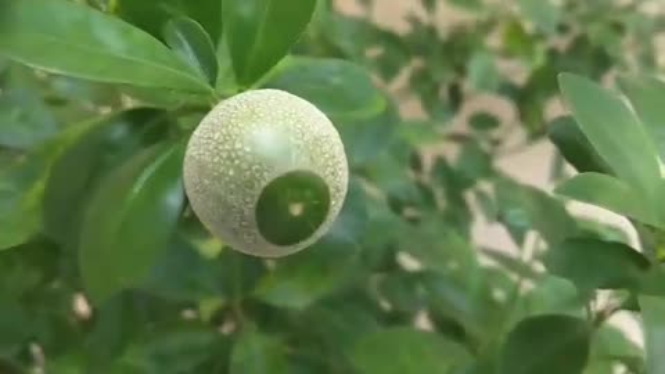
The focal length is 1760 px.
Question: How far away from the viewer does the green unripe fruit at (266, 172) sit in mm? Answer in a sentence.
Answer: The camera is 364 mm from the green unripe fruit at (266, 172).

Question: Tell me: pixel (50, 153) or pixel (161, 60), which is nearer the camera? Answer in a sentence.
Answer: Pixel (161, 60) is nearer the lens.

Question: how far is it pixel (161, 60) to the large leaf at (130, 220)
Answer in mm. Tell me briefly.
Answer: Around 41 mm.

